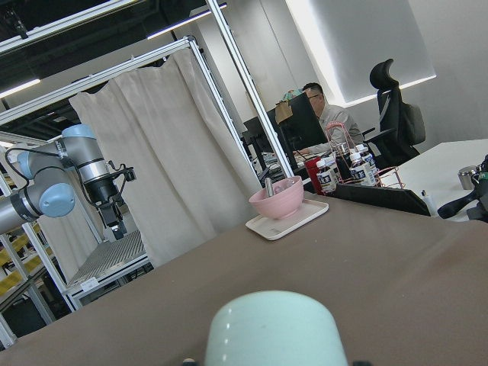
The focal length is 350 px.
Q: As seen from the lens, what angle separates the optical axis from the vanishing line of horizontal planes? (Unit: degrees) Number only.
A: 8
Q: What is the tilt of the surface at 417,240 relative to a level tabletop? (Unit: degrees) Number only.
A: 0
